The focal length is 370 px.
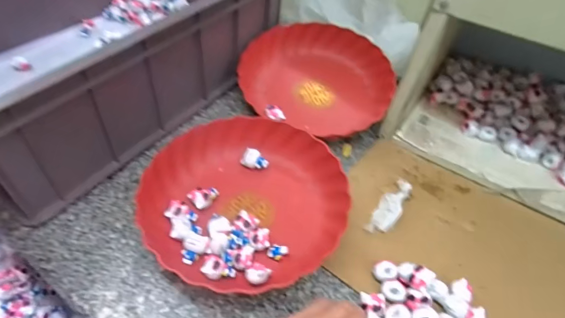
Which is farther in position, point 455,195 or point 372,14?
point 372,14

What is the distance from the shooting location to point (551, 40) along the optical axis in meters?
0.389

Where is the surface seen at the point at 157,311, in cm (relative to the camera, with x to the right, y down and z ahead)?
(-13.2, 16.0, 39.3)

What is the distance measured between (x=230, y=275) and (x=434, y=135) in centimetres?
38.1

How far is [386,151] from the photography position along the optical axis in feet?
1.838

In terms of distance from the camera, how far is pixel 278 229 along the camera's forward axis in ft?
1.541

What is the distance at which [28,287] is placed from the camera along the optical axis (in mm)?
579

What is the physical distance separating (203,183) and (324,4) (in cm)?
43.2

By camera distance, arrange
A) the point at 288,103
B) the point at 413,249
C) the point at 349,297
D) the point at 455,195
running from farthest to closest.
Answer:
the point at 288,103
the point at 455,195
the point at 413,249
the point at 349,297

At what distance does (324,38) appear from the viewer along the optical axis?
67.2cm

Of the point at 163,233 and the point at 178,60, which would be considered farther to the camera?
the point at 178,60

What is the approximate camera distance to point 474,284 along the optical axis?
1.449ft

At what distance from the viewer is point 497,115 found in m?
0.607

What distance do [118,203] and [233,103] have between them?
24.6 cm

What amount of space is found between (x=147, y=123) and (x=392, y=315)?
1.287 ft

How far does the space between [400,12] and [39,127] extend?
58.6 cm

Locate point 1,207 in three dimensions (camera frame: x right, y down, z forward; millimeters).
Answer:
(-345, 59, 459)

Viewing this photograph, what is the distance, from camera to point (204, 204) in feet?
1.537

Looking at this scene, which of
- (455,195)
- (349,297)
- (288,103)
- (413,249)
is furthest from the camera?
(288,103)

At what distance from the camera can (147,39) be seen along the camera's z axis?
0.437 metres

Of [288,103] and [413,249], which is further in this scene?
[288,103]

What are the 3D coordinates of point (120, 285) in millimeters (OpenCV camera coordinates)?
(-177, 139, 409)

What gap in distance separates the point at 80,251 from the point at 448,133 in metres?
0.543
